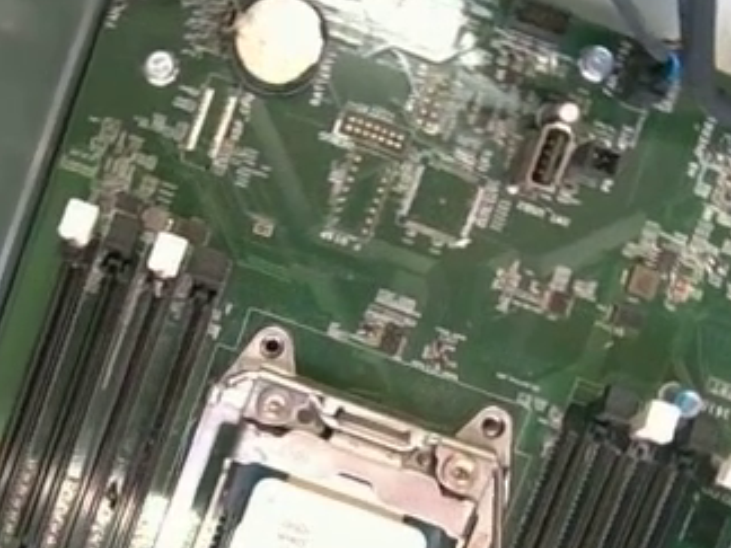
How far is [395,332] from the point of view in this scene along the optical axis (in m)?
0.217

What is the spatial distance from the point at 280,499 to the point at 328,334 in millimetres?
41

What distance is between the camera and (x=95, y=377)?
0.671 feet

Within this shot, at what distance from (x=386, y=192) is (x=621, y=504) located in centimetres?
9.4

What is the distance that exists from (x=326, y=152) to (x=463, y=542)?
0.099 metres

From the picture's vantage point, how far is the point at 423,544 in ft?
0.688

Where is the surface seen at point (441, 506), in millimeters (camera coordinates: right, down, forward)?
(17, 55, 211)

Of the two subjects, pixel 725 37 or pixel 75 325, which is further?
pixel 725 37

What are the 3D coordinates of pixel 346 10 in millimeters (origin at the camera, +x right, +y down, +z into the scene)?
(-5, -62, 216)

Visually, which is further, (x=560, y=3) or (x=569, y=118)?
(x=560, y=3)

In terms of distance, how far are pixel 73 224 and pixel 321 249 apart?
59mm

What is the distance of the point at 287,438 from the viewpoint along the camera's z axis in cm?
20.7

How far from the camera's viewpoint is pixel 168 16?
8.27 inches

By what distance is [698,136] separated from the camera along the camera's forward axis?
227 mm

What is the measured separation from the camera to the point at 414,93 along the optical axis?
0.218 metres

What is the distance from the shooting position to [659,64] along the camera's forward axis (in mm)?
208

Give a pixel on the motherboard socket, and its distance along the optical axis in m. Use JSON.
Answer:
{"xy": [359, 422], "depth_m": 0.210}
